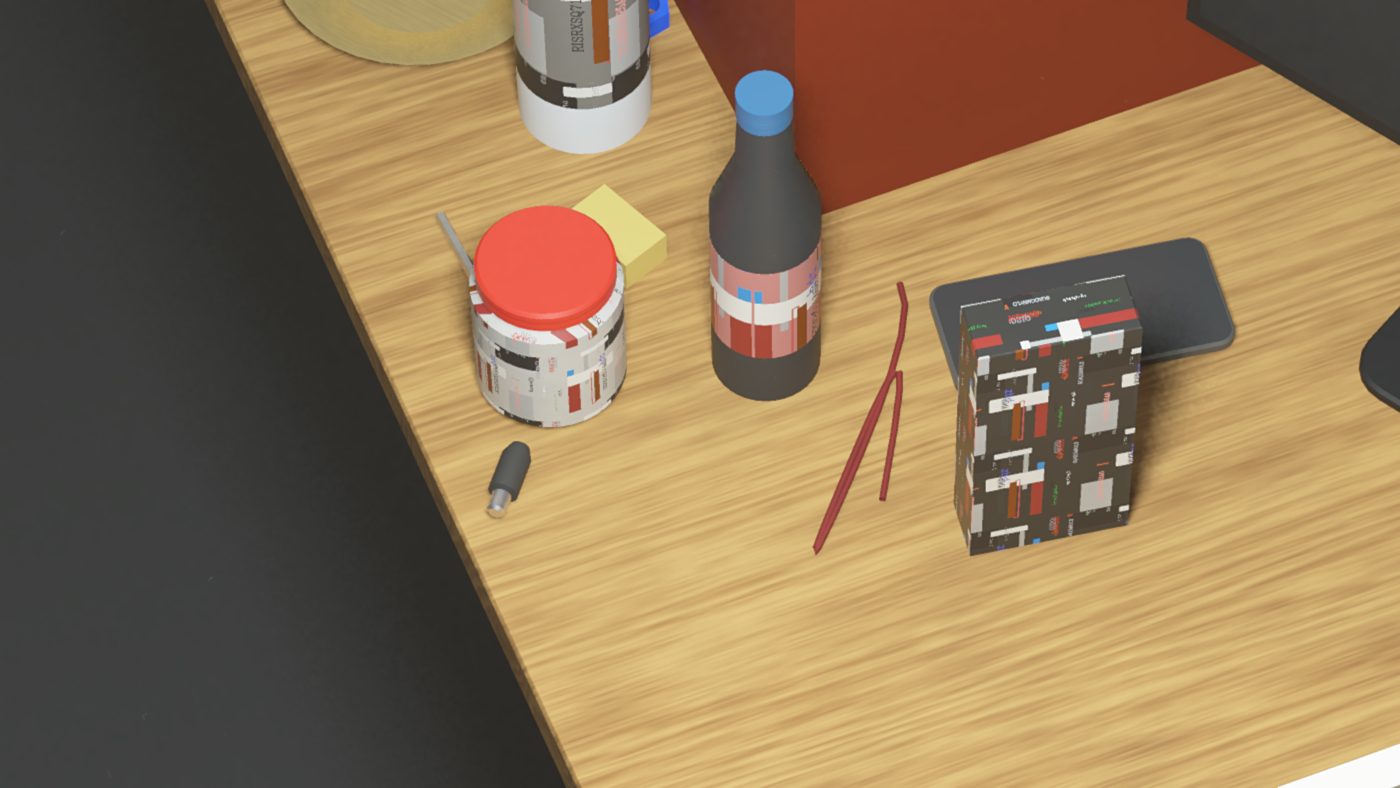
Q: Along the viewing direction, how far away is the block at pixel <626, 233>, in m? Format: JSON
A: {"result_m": 3.3}
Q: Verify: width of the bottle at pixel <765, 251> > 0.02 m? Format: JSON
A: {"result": true}
